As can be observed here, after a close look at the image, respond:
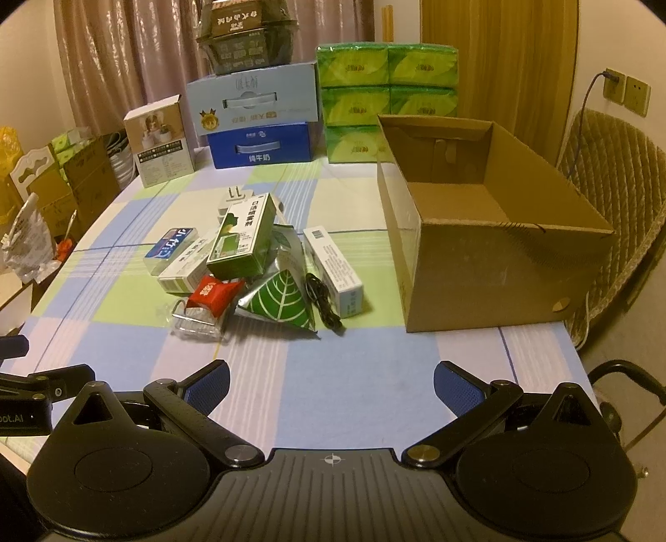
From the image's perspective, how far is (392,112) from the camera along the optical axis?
51.5 cm

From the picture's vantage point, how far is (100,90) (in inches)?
45.85

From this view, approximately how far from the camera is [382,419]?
9.53 inches

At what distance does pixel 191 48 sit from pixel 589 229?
172.6cm

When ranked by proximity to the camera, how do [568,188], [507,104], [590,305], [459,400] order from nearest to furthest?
[459,400]
[568,188]
[590,305]
[507,104]

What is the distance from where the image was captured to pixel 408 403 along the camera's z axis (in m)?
0.250

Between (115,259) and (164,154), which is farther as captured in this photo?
(164,154)

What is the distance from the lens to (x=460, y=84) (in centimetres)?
63.3

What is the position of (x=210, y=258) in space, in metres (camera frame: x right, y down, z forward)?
(-0.127, -0.031, 0.308)

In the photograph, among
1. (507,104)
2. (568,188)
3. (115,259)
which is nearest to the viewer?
(568,188)

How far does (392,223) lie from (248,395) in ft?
0.823

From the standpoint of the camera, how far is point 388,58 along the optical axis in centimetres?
44.5

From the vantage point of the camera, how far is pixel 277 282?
310 millimetres

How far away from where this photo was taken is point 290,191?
53.1 centimetres

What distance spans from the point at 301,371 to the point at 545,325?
271 millimetres

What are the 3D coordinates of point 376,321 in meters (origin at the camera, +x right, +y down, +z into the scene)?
(0.046, 0.034, 0.320)

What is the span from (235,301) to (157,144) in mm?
503

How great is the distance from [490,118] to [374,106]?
0.424 metres

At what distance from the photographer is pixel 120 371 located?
0.281m

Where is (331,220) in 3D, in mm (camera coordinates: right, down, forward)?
(0, -100, 457)

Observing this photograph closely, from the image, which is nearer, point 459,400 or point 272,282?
point 459,400

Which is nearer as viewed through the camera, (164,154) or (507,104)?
(164,154)

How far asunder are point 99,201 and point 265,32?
1148mm
